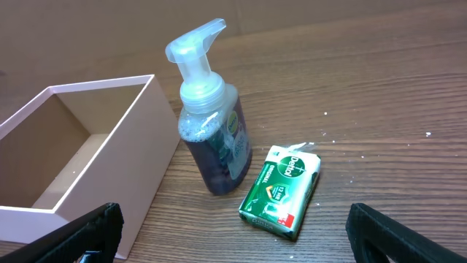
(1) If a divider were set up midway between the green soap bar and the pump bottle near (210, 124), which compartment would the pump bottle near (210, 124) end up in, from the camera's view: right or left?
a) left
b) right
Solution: a
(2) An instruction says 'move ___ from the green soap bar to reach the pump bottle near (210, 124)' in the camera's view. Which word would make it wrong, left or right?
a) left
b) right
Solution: b
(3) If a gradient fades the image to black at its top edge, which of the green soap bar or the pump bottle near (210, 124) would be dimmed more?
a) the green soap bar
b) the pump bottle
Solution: b
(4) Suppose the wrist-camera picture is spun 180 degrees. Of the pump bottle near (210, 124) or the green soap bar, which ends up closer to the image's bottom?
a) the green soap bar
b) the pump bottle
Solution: b
